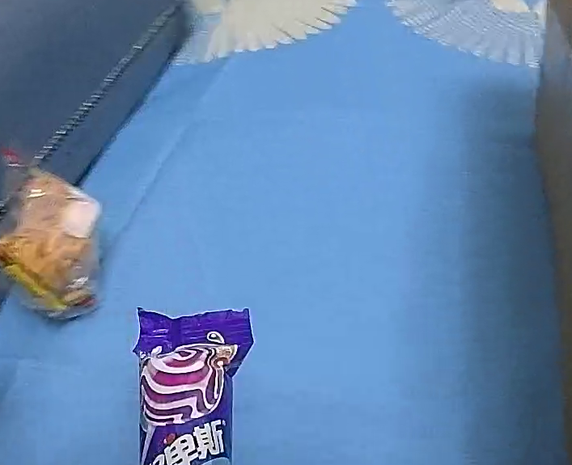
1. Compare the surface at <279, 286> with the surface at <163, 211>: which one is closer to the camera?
The surface at <279, 286>, it seems.
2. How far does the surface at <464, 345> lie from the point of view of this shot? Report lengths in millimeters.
267mm or so.
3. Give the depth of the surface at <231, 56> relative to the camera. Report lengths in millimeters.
Its depth is about 522mm.
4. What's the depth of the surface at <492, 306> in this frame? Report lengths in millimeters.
The camera is 283mm from the surface at <492, 306>.
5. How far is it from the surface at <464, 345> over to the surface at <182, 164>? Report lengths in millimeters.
Best guess: 227mm.
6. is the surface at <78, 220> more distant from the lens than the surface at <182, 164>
no
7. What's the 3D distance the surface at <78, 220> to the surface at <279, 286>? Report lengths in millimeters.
Roughly 113mm in a straight line.
